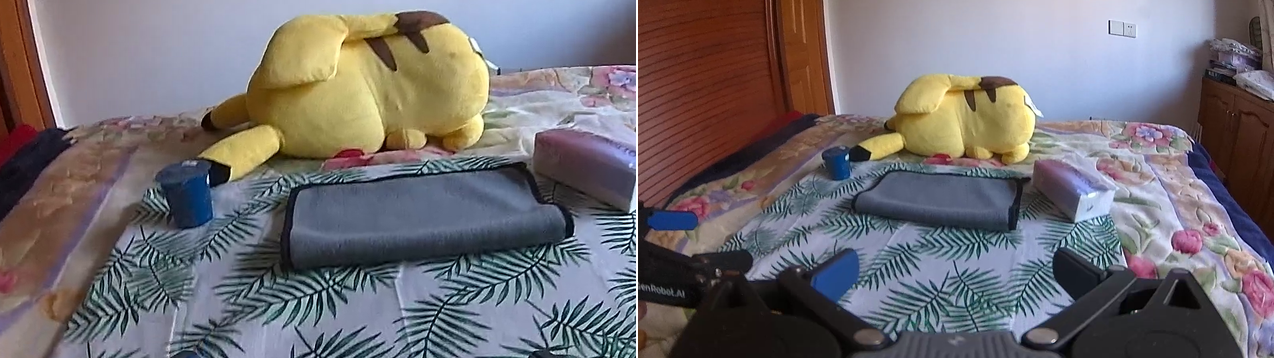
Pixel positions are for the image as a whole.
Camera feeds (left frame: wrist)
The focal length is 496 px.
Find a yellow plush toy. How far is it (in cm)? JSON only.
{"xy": [370, 94], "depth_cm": 68.7}
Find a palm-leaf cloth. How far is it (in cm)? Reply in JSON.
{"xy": [363, 345], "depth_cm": 35.9}
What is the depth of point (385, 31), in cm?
68.1
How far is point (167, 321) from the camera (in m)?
0.40
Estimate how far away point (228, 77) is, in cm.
160.5
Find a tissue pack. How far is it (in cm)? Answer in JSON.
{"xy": [602, 170], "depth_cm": 50.5}
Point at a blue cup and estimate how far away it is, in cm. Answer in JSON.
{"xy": [188, 193], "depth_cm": 50.9}
